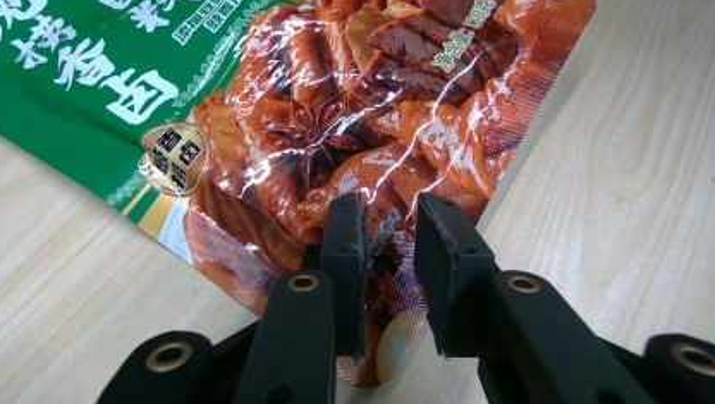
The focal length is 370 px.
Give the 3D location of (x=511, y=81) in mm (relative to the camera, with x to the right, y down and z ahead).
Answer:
(53, -41, 127)

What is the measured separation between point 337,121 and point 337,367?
7.2cm

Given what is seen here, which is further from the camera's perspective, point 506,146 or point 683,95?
point 683,95

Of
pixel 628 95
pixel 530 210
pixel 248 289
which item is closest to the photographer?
pixel 248 289

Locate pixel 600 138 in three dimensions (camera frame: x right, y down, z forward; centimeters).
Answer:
(9.6, -2.5, 14.7)

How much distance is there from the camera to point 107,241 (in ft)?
0.383

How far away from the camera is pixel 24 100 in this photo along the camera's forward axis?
0.431 ft

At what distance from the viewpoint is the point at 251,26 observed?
13.4 cm

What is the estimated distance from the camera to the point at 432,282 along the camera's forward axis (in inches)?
3.23

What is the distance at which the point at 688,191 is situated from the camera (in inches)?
5.39

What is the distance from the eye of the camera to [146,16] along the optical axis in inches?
5.53

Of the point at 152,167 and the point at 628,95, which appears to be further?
the point at 628,95

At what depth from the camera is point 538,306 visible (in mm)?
61

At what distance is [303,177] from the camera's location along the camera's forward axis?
0.114 metres

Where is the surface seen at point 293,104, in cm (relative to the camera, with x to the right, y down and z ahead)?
(-2.1, -3.2, 12.2)

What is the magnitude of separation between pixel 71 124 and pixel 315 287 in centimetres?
11.6

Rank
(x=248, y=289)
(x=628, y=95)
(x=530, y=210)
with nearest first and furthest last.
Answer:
(x=248, y=289) < (x=530, y=210) < (x=628, y=95)

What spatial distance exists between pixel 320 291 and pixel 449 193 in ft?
0.199

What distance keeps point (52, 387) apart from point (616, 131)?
206 mm

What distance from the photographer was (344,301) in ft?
0.241

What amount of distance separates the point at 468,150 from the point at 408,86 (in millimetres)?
29

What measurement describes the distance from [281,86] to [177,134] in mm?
37

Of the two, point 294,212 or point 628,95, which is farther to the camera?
point 628,95
